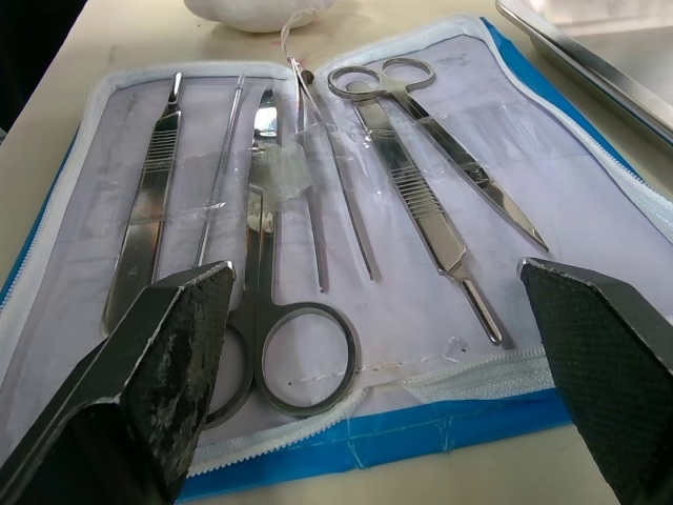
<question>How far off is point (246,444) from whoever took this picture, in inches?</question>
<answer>3.4 in.</answer>
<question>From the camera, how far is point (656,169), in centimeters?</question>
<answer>14.0 cm.</answer>
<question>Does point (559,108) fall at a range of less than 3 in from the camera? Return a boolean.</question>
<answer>False</answer>
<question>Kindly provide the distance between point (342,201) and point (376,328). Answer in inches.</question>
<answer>1.8 in.</answer>
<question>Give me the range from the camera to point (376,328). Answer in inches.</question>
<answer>4.0 in.</answer>
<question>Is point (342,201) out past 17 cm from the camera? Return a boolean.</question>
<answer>False</answer>
